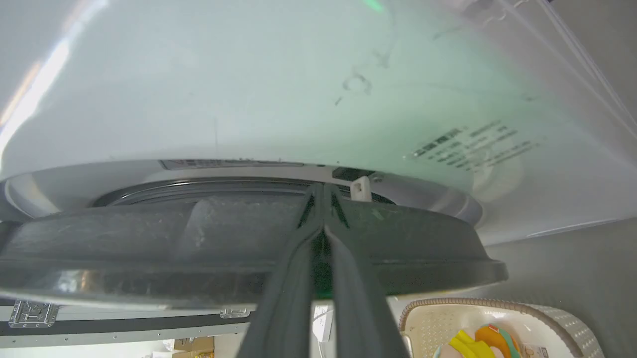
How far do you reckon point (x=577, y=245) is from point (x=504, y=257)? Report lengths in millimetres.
114 mm.
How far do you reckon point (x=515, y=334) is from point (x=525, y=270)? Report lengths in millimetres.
119 mm.
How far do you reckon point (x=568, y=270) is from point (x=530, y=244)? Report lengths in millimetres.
65 mm.
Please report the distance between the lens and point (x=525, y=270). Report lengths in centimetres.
43.6 cm.
